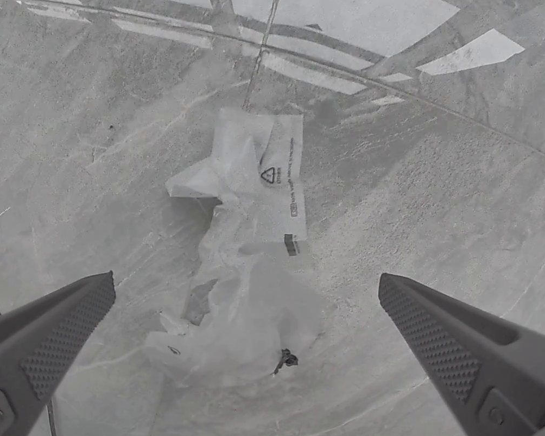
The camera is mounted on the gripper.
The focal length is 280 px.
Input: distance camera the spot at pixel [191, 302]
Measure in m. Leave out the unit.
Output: 0.212
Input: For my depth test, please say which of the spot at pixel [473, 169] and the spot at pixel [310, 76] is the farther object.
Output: spot at pixel [473, 169]
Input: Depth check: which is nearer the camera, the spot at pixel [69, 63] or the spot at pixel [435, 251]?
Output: spot at pixel [69, 63]
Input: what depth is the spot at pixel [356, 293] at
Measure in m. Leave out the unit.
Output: 0.221
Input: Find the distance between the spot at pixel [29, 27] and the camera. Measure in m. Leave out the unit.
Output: 0.148
